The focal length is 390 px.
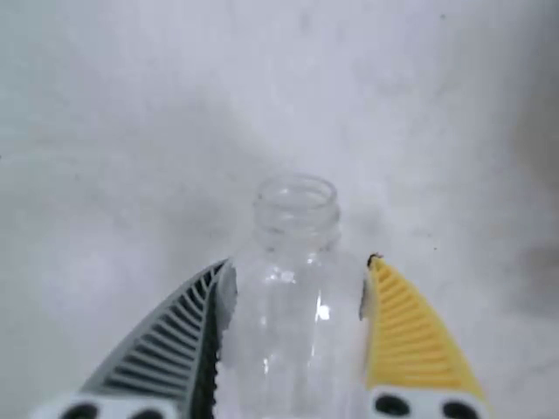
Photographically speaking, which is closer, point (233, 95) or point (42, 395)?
point (233, 95)

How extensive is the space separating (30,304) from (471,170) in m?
0.17

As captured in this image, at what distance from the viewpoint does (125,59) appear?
12.6 centimetres

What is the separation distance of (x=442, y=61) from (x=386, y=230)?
5.7cm

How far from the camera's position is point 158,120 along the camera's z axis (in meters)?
0.13

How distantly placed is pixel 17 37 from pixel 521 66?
15.9cm

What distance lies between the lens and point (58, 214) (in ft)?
0.46

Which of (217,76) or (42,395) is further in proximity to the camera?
(42,395)

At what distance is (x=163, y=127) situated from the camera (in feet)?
0.43

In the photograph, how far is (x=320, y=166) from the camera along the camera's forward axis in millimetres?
132

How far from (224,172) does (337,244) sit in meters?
0.05

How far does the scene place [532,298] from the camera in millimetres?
143

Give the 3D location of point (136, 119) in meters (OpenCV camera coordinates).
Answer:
(-0.047, -0.031, 0.130)

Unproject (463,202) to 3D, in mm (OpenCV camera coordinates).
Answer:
(62, -3, 134)

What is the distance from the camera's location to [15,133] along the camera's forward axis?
0.13 metres

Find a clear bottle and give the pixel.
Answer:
[297,289]

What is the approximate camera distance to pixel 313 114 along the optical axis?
0.13 meters
